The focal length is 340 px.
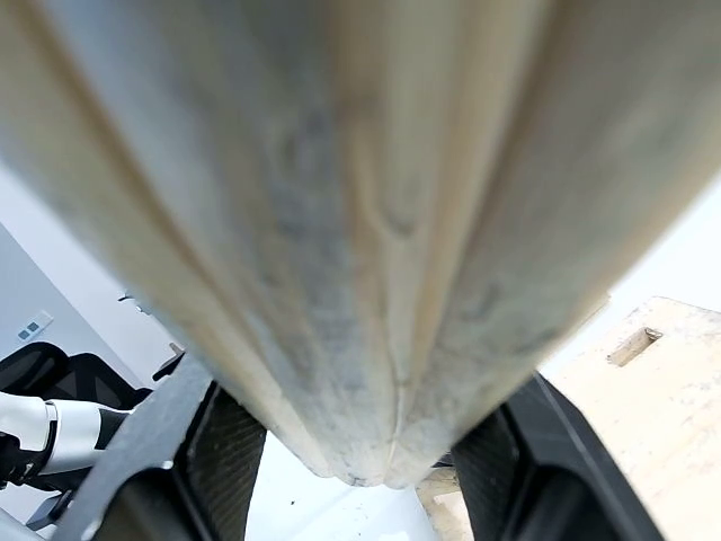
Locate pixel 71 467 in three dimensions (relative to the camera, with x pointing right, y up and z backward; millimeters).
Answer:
(-266, -164, -315)

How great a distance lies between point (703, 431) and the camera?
0.178 m

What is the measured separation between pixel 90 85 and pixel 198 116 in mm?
13

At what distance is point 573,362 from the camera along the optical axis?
0.848 feet

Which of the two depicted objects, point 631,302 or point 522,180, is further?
point 631,302

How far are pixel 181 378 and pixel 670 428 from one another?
25.0cm

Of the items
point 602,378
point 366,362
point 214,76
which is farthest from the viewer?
point 602,378

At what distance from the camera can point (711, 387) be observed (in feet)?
0.628

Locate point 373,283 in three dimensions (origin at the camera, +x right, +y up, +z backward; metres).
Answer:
(0.002, 0.001, -0.044)

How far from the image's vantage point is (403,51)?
0.111 ft

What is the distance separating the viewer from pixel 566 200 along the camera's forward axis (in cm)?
3.8

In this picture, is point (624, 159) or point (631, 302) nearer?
point (624, 159)

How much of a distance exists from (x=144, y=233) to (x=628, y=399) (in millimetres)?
273

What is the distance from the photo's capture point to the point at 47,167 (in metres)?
0.039

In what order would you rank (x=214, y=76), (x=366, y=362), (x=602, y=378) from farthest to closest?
(x=602, y=378), (x=366, y=362), (x=214, y=76)

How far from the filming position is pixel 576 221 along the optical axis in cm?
3.9

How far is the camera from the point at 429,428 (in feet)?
0.225

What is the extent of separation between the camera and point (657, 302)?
0.253m

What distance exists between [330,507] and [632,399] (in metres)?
0.272

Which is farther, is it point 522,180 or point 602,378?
point 602,378

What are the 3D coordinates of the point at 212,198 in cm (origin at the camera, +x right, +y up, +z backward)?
(-1.7, 1.0, -3.9)

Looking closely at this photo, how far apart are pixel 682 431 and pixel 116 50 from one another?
0.272m

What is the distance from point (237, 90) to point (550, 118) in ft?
0.108
